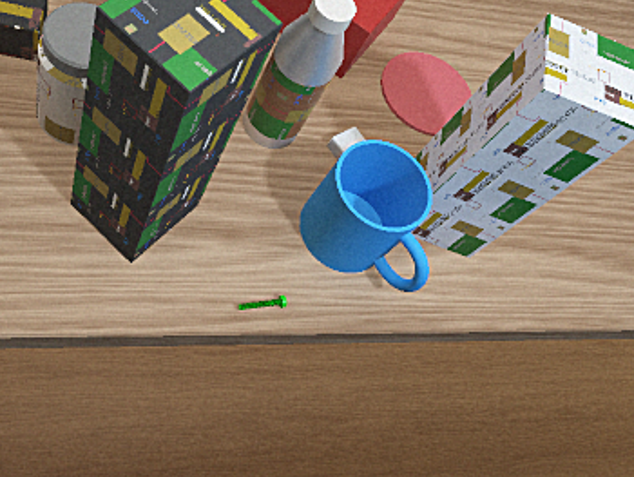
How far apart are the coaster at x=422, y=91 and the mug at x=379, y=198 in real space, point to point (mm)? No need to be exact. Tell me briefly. Somewhere around 147 mm.
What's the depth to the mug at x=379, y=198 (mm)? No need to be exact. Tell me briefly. About 600 mm.
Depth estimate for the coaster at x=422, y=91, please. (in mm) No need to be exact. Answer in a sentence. It's roughly 689 mm from the lens.
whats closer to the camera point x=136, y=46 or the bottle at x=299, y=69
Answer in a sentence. Point x=136, y=46 is closer to the camera.
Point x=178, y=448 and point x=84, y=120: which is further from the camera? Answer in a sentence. That's point x=178, y=448.
